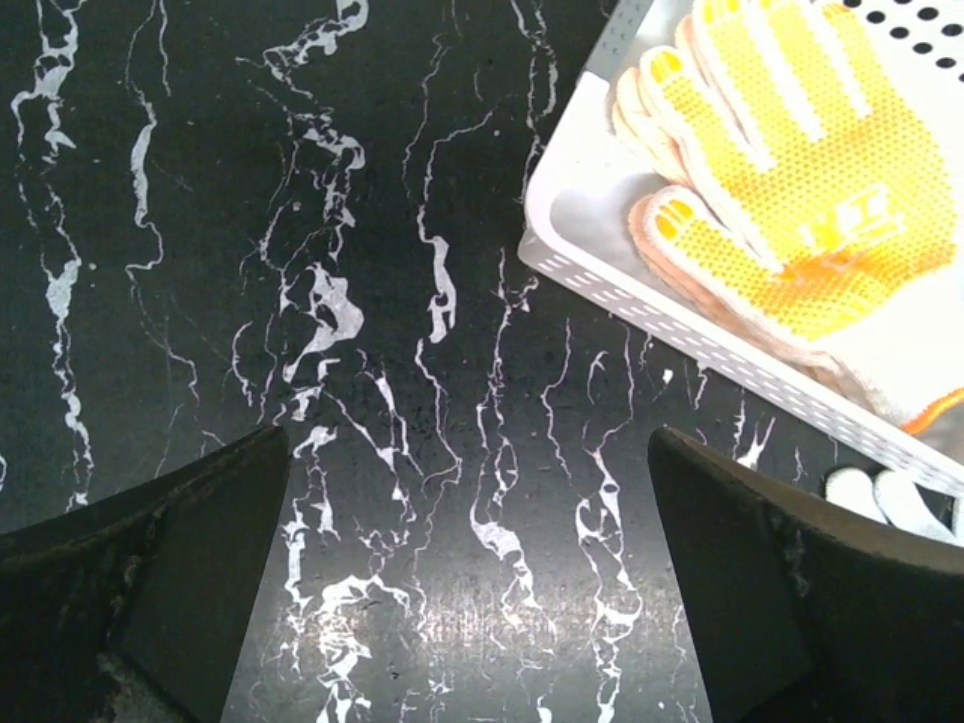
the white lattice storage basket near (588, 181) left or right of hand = right
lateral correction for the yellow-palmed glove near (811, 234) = right
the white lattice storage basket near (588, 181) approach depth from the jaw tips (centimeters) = 18.3
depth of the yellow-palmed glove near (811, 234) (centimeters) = 28.0
